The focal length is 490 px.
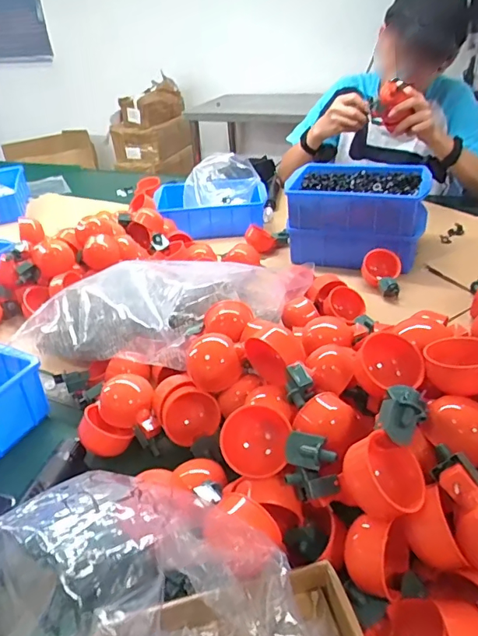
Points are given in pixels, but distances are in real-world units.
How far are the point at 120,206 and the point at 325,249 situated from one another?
0.614m

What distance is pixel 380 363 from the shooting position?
0.483 metres

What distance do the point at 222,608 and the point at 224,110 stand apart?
229.5cm

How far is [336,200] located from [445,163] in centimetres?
41.0

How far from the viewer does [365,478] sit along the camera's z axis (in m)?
0.359

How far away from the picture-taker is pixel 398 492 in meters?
0.401

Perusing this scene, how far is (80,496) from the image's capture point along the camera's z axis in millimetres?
331

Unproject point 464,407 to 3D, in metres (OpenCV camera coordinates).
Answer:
(0.194, 0.077, 0.419)

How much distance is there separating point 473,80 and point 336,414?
1.727 meters

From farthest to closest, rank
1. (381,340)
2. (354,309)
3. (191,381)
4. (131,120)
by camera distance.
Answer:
(131,120) → (354,309) → (191,381) → (381,340)

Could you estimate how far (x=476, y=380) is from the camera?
42.7cm

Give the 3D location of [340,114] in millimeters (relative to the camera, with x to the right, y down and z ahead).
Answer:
(214, -428, 1026)

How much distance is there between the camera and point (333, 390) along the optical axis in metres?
0.482

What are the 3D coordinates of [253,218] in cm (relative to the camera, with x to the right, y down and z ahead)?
(3.2, -22.0, 107.2)

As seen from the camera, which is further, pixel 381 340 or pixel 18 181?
pixel 18 181

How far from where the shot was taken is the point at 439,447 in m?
0.406

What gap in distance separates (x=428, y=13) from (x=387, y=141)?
345mm

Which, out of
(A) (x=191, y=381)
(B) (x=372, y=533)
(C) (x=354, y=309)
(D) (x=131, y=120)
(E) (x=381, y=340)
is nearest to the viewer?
(B) (x=372, y=533)

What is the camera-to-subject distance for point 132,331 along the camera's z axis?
2.260ft

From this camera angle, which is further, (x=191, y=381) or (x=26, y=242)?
(x=26, y=242)

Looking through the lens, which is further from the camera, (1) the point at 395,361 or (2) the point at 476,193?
(2) the point at 476,193

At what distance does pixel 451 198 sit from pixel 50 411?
1.063 meters

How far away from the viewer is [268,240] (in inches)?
39.08
